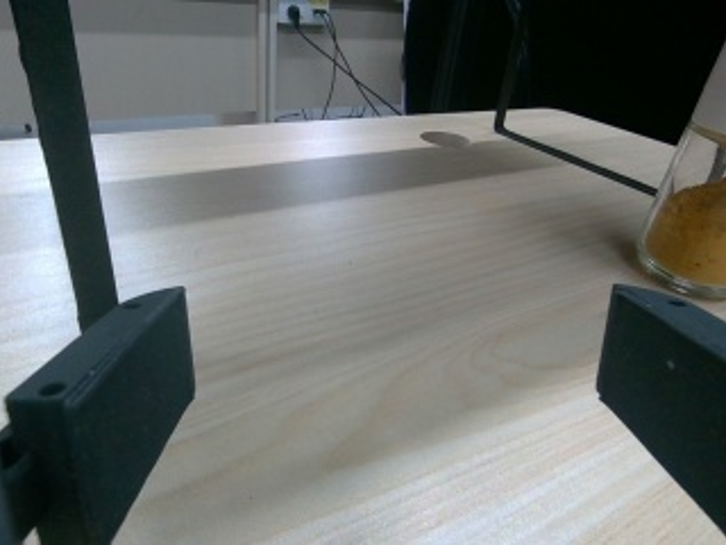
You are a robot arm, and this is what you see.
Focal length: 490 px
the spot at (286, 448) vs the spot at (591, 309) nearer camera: the spot at (286, 448)
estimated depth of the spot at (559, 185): 44.2 centimeters
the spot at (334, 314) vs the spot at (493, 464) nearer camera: the spot at (493, 464)
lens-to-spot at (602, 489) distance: 16.4 centimeters
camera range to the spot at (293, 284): 25.3 centimeters
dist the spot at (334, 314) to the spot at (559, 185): 29.7 centimeters
